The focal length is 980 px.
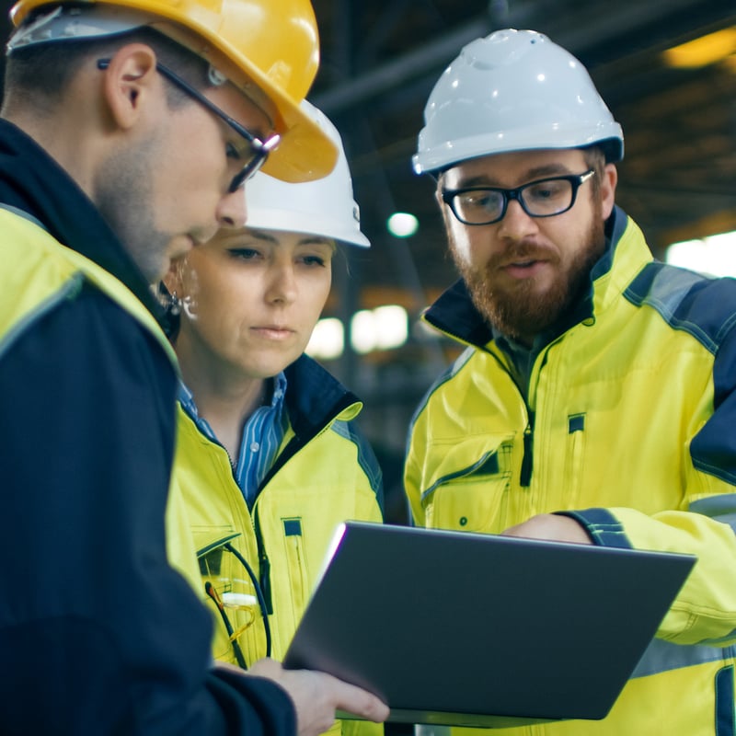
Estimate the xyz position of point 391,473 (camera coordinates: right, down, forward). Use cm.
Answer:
(23, 101, 943)

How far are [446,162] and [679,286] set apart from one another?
626 millimetres

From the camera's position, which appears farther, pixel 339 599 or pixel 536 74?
pixel 536 74

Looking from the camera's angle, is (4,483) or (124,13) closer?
(4,483)

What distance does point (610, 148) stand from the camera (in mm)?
2422

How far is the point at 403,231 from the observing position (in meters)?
11.3

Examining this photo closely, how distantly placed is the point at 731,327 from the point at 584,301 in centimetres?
31

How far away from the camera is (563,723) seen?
1908mm

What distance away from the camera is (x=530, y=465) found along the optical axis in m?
2.11

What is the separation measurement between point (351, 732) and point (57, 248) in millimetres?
1373

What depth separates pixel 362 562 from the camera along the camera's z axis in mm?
1328

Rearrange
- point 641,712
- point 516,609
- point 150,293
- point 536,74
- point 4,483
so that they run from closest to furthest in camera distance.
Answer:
1. point 4,483
2. point 150,293
3. point 516,609
4. point 641,712
5. point 536,74

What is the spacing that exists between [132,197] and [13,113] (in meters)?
0.19

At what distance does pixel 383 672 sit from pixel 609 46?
5.06 m

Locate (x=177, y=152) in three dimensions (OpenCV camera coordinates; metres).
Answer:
(-0.23, -0.26, 1.20)

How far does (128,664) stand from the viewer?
0.91 m

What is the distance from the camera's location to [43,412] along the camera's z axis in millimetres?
922

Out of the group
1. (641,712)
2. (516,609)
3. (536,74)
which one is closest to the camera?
(516,609)

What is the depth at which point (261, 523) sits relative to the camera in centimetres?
194

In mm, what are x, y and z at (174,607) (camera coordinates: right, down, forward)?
(-189, 234, 957)

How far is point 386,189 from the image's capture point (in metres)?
10.6

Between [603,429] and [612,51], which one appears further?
[612,51]

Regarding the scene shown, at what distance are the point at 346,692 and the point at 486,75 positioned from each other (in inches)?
59.6
